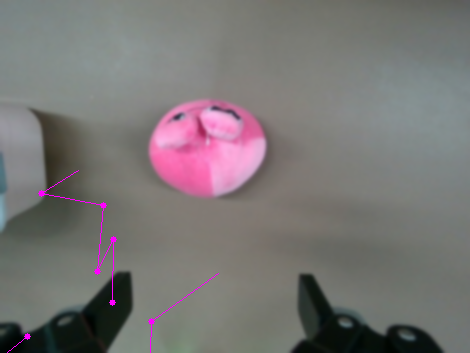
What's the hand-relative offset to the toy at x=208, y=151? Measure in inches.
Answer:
1.0 left, 2.7 up, 9.5 forward
